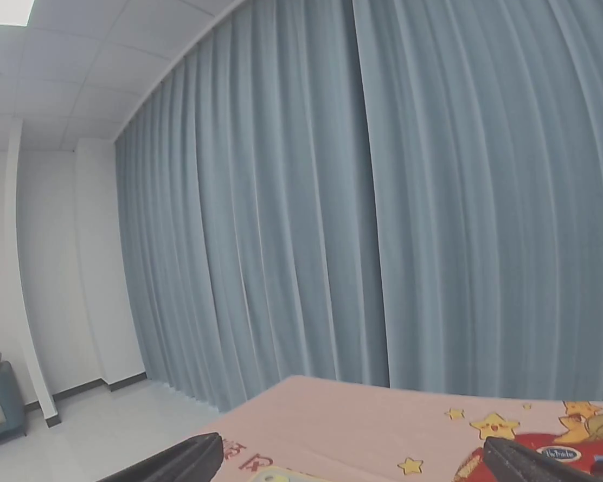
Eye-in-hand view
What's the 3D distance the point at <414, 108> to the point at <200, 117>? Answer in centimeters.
140.6 centimeters
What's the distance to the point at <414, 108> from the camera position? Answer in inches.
36.6 inches
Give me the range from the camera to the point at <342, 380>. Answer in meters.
1.129 meters
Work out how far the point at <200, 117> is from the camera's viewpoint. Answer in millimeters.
1815 millimeters
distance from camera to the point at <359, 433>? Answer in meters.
0.392 meters
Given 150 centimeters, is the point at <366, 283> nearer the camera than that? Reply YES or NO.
YES
